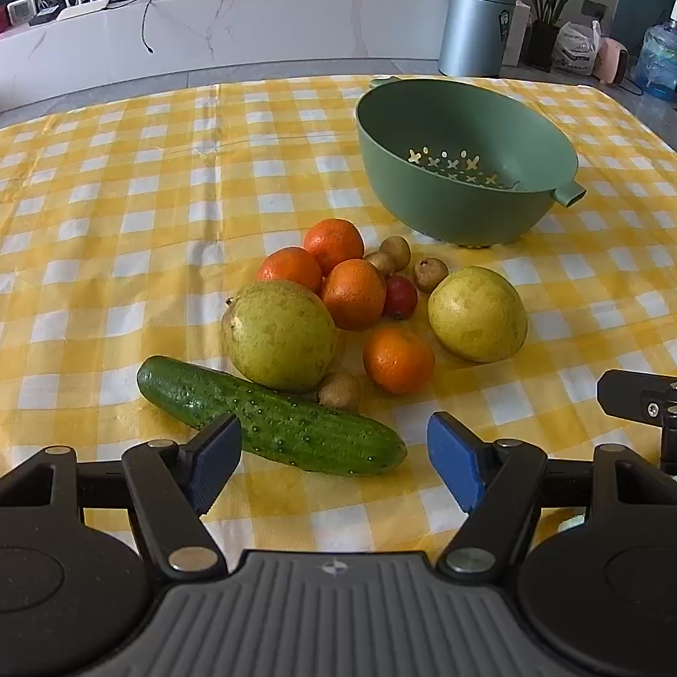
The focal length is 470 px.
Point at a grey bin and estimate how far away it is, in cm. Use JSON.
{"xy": [481, 8], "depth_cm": 134.5}
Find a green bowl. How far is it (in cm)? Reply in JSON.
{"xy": [463, 162], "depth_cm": 46.4}
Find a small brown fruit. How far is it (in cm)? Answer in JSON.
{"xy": [340, 388], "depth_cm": 26.8}
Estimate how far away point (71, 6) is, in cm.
133.7
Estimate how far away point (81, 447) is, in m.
0.252
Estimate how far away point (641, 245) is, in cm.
40.6
